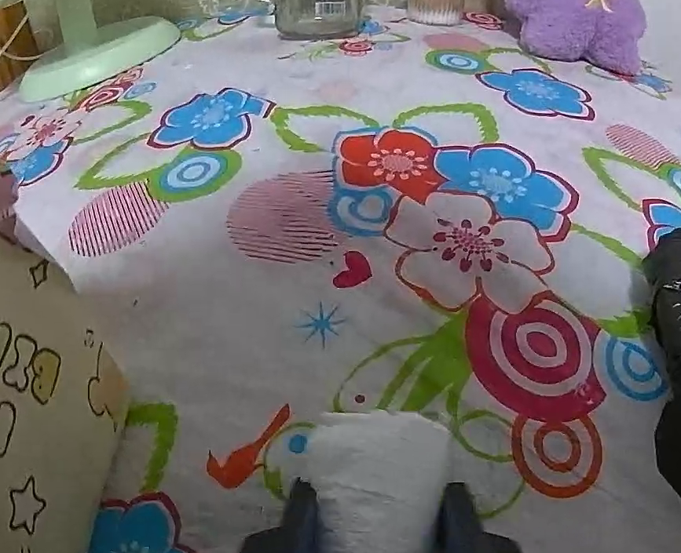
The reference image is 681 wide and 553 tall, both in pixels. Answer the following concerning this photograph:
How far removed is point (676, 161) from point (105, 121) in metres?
0.37

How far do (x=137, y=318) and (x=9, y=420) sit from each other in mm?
88

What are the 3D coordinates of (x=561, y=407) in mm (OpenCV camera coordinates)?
(68, 39, 134)

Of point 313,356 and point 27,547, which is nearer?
point 27,547

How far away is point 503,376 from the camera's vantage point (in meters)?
0.14

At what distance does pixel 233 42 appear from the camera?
0.39 m

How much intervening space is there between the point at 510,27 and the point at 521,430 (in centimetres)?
43.3

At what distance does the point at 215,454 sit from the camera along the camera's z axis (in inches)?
5.06

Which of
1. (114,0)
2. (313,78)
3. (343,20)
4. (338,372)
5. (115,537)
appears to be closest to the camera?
(115,537)

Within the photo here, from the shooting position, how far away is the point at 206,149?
0.817 ft

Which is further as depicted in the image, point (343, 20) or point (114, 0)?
point (114, 0)

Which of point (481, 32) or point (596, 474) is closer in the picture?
point (596, 474)

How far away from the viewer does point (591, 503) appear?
0.364 ft

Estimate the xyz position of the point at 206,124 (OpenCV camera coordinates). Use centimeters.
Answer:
(-7.9, -9.3, 27.1)

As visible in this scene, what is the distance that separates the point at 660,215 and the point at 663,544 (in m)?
0.17

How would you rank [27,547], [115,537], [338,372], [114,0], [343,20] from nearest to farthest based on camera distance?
[27,547] → [115,537] → [338,372] → [343,20] → [114,0]

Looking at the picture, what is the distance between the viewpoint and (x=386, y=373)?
0.14 metres

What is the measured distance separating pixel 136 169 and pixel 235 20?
301 millimetres

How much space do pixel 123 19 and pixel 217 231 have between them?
18.08 inches

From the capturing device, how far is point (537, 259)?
0.18 metres

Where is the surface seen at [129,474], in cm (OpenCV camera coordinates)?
(-6.3, 5.5, 12.4)

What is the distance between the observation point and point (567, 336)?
153 millimetres

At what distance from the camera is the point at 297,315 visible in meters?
0.16
